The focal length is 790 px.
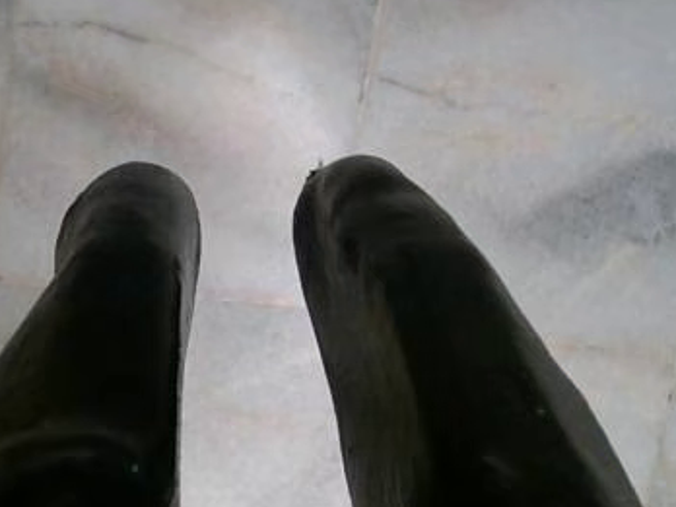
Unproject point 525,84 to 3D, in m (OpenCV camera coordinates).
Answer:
(0.154, -0.141, 0.680)

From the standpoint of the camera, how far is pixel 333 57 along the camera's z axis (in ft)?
2.098

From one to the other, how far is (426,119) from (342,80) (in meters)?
0.077

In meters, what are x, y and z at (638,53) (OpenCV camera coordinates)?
(0.252, -0.170, 0.704)

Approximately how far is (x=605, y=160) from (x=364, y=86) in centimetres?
22.0

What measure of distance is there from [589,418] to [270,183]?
555 mm

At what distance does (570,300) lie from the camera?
0.699m

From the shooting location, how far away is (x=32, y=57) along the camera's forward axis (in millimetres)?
583

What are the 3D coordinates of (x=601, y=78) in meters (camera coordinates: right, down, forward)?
(0.220, -0.148, 0.697)

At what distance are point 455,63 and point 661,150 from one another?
199 mm

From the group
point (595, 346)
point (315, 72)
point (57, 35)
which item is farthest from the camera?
point (595, 346)

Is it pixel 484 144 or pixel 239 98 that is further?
pixel 484 144

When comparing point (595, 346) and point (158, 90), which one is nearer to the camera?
point (158, 90)

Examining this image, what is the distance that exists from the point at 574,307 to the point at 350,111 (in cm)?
25.9

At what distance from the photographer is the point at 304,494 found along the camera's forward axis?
0.647 metres

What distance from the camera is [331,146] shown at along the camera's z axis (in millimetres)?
642

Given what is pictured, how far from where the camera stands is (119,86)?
600mm

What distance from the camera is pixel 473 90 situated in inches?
26.34

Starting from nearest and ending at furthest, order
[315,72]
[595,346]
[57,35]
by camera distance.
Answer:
[57,35] < [315,72] < [595,346]

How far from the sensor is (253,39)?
62.4cm

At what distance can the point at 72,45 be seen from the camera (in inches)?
23.24

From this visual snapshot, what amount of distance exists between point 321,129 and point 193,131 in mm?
104
